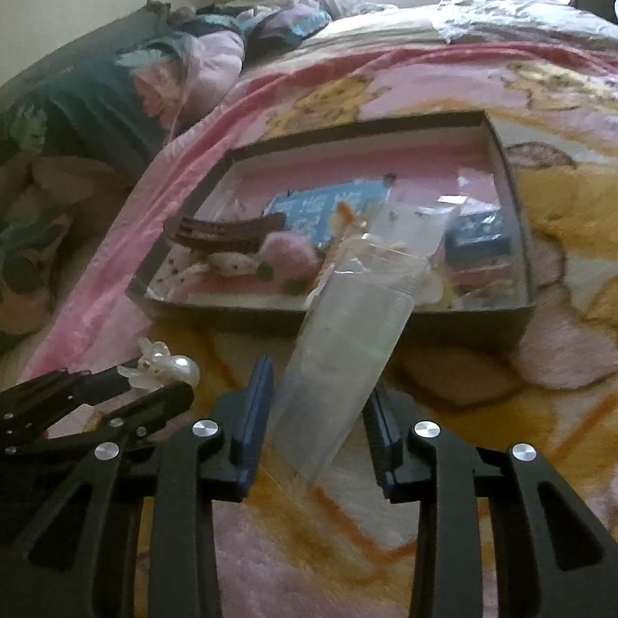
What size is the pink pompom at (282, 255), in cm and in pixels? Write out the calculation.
True span ≈ 4.1 cm
Endpoints: (258, 255), (317, 255)
Span in the image = 317 - 258 = 59 px
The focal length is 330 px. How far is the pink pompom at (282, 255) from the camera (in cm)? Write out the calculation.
Depth = focal length × true span / span in the image = 330 × 4.1 / 59 = 22.9 cm
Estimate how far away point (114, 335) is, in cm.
29.0
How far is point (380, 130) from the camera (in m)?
0.30
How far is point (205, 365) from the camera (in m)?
0.22
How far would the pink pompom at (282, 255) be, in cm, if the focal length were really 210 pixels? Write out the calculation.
Depth = focal length × true span / span in the image = 210 × 4.1 / 59 = 14.6 cm
